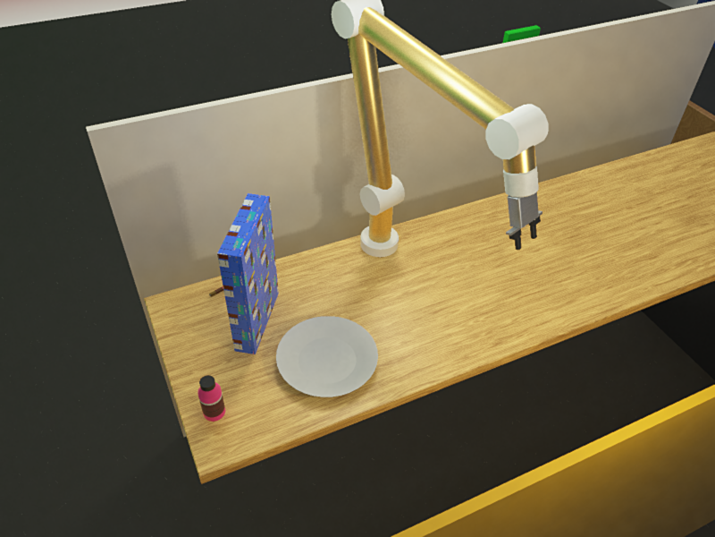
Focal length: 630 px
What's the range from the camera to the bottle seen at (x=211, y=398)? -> I'd estimate 4.1 ft.
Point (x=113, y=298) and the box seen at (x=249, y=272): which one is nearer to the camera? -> The box seen at (x=249, y=272), it seems.
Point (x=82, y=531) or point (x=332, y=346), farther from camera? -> That's point (x=82, y=531).
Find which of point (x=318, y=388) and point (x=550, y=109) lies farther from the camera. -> Point (x=550, y=109), I'd say.
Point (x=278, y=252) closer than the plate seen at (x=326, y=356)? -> no
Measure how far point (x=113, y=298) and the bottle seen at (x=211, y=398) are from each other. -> approx 5.7 ft
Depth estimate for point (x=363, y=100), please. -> It's roughly 4.7 ft from the lens.
